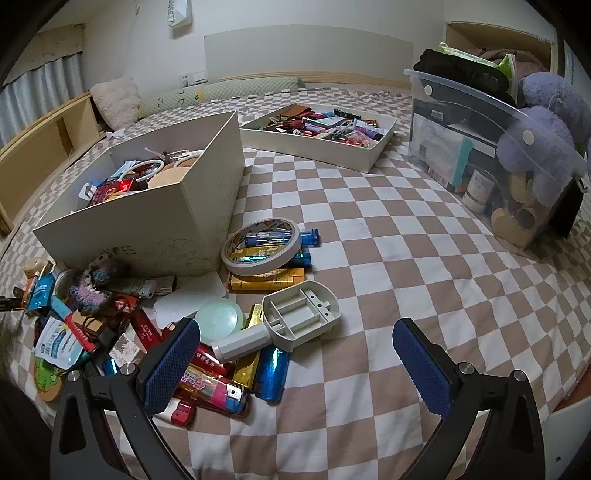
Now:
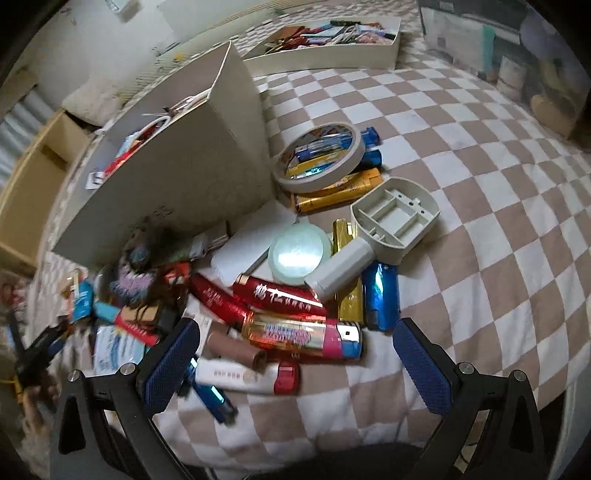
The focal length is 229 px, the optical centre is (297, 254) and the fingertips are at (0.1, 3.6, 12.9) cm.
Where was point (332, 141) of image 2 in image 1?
[278, 235]
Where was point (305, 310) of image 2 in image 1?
[208, 365]
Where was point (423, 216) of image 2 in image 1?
[325, 318]
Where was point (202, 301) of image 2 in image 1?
[137, 332]
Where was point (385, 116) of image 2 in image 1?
[335, 221]
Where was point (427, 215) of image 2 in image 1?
[330, 318]
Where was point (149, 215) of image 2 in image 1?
[118, 248]
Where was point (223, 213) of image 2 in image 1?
[174, 270]
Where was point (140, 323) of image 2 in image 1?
[85, 330]
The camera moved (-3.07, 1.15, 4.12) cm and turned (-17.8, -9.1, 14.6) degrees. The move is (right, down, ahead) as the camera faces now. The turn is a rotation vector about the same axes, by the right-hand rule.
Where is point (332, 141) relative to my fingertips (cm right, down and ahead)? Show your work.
Same point in image 1: (278, 235)
Lens distortion: too large to triangulate
Depth ≈ 19.9 cm
Right of the camera ≈ 3.4 cm
Down from the camera ≈ -10.9 cm
From the fingertips = (right, down, depth) - fingertips = (3.4, -10.9, 19.9) - (0.1, 3.6, 12.9) = (3.3, -14.5, 7.0) cm
Is that point where the fingertips would close? no
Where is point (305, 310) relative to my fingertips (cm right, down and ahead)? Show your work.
Same point in image 1: (208, 365)
Lens distortion: too large to triangulate
Depth ≈ 14.9 cm
Right of the camera ≈ 0.5 cm
Down from the camera ≈ 3.8 cm
From the fingertips = (right, down, depth) - fingertips = (0.5, 3.8, 14.9) - (0.1, 3.6, 12.9) = (0.4, 0.2, 2.0) cm
Is that point where the fingertips would close? no
